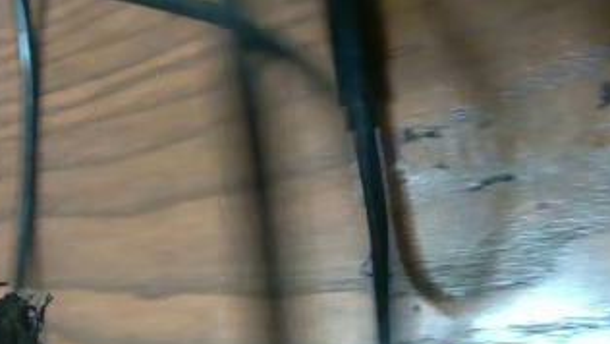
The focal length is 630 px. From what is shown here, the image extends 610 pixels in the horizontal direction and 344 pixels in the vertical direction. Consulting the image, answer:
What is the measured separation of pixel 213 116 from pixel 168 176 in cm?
2.5

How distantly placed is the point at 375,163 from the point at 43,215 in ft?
0.41

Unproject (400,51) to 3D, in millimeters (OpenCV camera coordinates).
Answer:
(21, -27, 135)

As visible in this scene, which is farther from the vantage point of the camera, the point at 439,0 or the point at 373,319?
the point at 373,319

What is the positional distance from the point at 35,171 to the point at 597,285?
17.1 cm

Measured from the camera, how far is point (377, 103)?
0.463 feet

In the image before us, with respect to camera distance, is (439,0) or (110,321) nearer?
(439,0)

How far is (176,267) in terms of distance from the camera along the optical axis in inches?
7.31

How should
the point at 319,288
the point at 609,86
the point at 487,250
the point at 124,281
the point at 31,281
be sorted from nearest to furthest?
1. the point at 609,86
2. the point at 487,250
3. the point at 319,288
4. the point at 124,281
5. the point at 31,281

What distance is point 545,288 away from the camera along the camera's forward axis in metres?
0.13

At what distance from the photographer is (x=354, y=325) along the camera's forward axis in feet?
0.52

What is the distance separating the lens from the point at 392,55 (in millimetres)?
137

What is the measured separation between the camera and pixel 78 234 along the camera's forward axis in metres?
0.20

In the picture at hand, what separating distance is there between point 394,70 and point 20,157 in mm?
138

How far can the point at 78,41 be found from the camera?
0.611 ft

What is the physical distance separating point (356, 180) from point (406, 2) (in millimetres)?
43

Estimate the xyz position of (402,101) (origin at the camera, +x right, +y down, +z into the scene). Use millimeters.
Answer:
(22, -16, 138)

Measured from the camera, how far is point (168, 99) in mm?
173

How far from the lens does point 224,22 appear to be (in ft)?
0.52

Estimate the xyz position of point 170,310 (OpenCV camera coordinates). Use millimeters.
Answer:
(-39, 40, 190)

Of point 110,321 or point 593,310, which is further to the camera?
point 110,321

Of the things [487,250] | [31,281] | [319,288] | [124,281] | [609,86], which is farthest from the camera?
[31,281]

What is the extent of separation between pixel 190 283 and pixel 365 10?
9.4 centimetres
